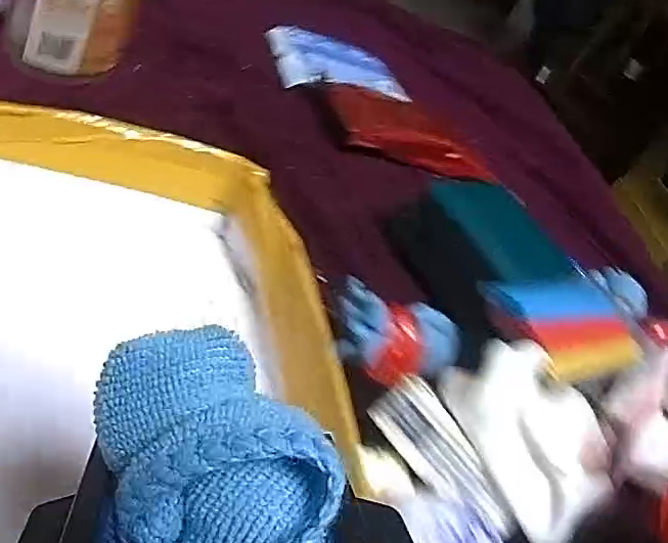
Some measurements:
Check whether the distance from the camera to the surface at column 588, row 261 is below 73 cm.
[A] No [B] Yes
[B]
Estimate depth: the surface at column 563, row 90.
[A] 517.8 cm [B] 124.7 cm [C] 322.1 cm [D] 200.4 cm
[C]
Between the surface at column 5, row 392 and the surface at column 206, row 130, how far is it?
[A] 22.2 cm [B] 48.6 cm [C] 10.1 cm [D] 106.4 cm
[A]
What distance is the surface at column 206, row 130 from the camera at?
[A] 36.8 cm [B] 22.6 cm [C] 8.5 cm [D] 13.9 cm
[A]
